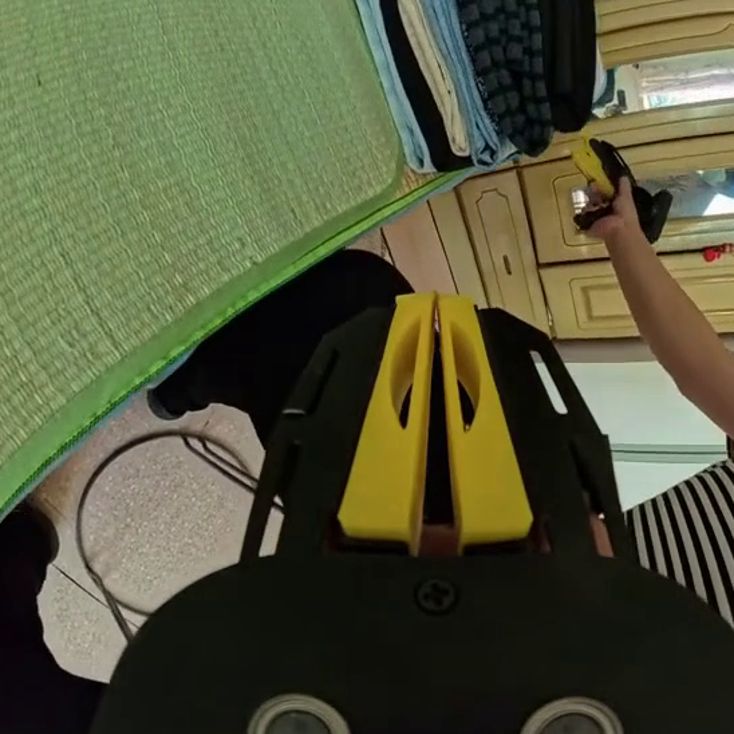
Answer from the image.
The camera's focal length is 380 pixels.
The distance from the camera to the spot at <113, 354> comes out to 205 mm.
The extra depth of the spot at <168, 294> over the spot at <336, 437> is 149 mm.
From the lens, the spot at <200, 239> is about 246 mm away.
Checking the spot at <362, 6> against the spot at <419, 639>, the one with less depth is the spot at <419, 639>.
In the real scene, the spot at <362, 6> and the spot at <468, 78> are separated by 177 mm, point to point.
